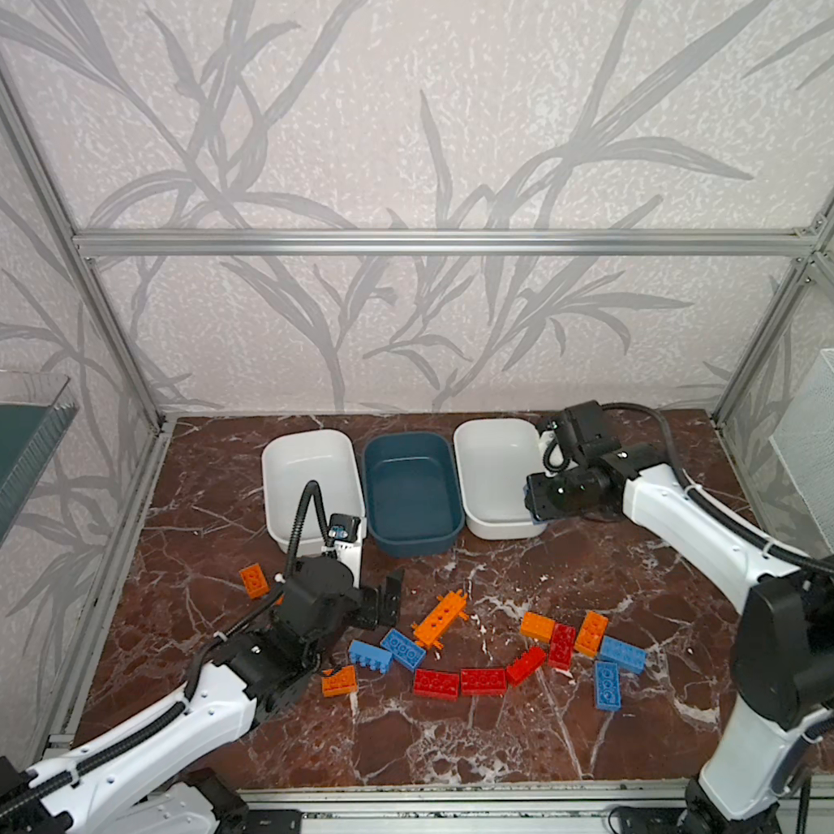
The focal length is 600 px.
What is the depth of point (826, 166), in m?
0.891
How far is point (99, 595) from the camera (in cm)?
102.2
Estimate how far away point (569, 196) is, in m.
0.928
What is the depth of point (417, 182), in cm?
90.8
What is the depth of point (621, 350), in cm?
116.0
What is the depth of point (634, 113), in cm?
83.9
